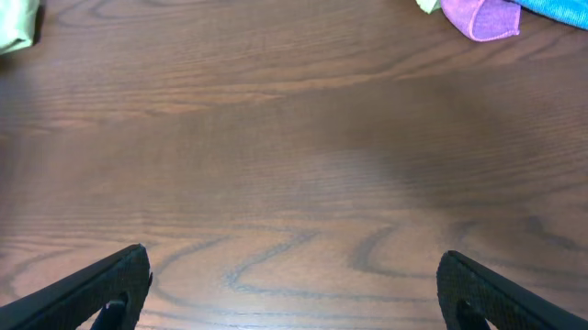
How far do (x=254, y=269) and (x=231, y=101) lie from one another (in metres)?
0.222

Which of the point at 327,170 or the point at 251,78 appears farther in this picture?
the point at 251,78

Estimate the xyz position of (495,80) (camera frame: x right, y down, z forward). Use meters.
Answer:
(0.238, -0.097, 0.344)

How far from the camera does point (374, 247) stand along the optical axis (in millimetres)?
307

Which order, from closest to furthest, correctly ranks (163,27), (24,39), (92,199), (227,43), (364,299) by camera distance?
1. (364,299)
2. (92,199)
3. (227,43)
4. (163,27)
5. (24,39)

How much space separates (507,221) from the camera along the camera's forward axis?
29.1 centimetres

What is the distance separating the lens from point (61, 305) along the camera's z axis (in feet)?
0.198

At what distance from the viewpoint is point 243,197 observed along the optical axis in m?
0.355

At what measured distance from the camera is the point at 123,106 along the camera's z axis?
444 millimetres

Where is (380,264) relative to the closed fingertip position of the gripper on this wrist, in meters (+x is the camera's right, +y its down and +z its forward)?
(0.091, 0.067, 0.205)

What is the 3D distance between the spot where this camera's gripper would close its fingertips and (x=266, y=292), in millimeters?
241

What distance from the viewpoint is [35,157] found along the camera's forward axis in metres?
0.445

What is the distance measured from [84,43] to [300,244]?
1.691 feet

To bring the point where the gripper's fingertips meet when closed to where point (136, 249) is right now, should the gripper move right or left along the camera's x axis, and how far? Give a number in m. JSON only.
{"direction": "left", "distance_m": 0.046}

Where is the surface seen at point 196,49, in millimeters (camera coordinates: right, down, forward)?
(-146, -175, 456)

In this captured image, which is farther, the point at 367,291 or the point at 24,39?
the point at 24,39

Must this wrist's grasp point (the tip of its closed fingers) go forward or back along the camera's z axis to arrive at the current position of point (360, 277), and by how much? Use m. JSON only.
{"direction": "forward", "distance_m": 0.205}

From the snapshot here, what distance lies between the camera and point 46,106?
479mm

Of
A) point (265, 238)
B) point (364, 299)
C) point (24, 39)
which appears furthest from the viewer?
point (24, 39)

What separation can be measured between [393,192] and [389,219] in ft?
0.097

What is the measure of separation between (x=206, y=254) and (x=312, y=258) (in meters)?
0.122

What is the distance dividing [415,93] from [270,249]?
25.0 centimetres

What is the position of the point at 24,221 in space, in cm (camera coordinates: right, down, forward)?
(-36.8, 8.0, 40.7)

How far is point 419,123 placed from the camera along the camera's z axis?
1.129 ft

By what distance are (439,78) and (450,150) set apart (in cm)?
9.5

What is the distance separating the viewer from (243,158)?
0.374 metres

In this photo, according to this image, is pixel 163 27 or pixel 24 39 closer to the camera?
pixel 163 27
